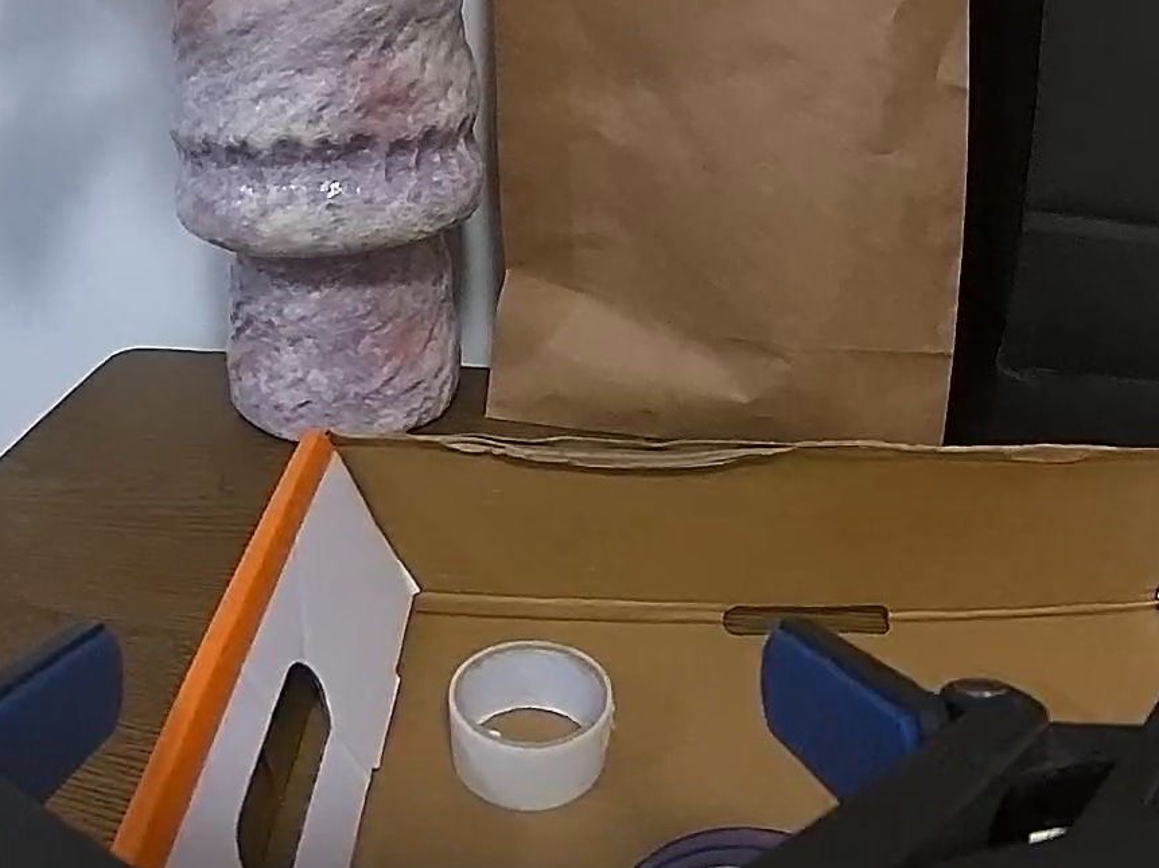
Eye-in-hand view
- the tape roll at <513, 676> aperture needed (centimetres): 4
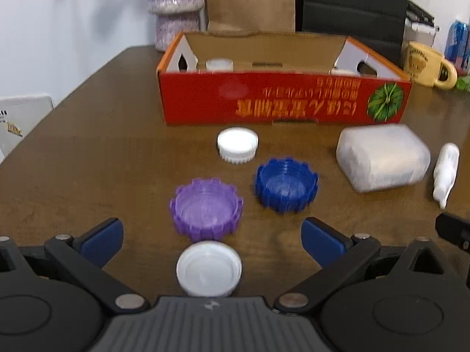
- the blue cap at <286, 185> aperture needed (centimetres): 5
